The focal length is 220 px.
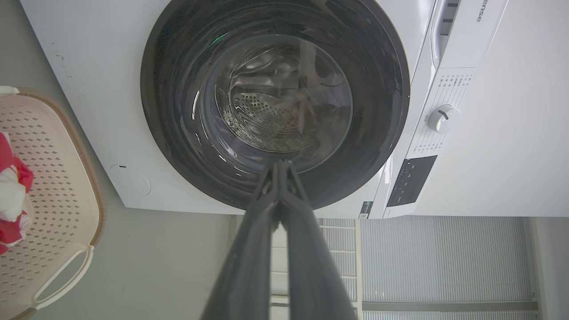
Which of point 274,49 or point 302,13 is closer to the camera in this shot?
point 302,13

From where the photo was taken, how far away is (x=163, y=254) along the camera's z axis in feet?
2.83

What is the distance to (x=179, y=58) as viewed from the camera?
1.213ft

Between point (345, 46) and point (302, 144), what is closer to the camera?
point (345, 46)

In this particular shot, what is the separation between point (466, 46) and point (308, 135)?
0.33m

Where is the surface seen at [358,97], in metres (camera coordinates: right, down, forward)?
(0.135, -0.105, 0.399)

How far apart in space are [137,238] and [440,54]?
0.96m

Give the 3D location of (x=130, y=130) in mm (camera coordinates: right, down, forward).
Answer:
(-345, -53, 478)

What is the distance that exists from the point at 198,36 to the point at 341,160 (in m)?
0.35

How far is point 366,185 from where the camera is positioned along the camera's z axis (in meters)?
0.52

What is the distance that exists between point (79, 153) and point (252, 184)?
12.98 inches

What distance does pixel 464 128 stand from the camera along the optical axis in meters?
0.47

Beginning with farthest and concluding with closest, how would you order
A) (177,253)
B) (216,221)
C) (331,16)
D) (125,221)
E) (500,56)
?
(216,221) > (177,253) > (125,221) > (500,56) > (331,16)

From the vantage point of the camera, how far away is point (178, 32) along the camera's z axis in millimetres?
342

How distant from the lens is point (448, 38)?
0.35m

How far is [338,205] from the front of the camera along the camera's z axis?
1.817ft

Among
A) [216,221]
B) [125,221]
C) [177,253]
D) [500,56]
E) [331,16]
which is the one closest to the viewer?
[331,16]

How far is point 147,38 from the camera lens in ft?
1.23

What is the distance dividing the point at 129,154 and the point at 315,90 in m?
0.46

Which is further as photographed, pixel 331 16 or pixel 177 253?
pixel 177 253

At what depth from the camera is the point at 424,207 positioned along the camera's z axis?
0.62 metres

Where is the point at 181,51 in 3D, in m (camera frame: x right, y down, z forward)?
(-0.175, -0.174, 0.362)

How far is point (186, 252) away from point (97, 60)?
932 millimetres
